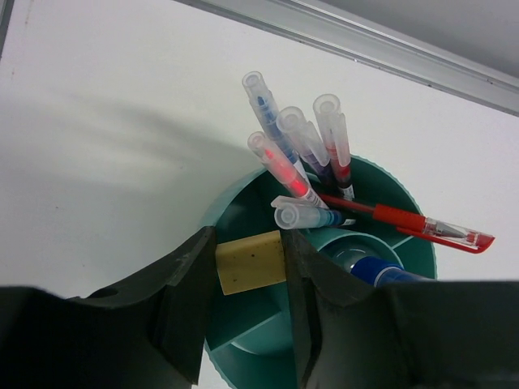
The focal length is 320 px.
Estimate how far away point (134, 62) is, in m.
0.239
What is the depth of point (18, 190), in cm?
21.7
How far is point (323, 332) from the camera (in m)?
0.058
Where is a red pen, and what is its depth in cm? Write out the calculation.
Location: (442, 232)
Opposite edges: (402, 233), (408, 212)
Apparent size = √((408 - 402)² + (233 - 212)²) = 22 px
True size ≈ 1.3 cm
Distance = focal length · true size / apparent size = 320 · 1.3 / 22 = 18.9 cm
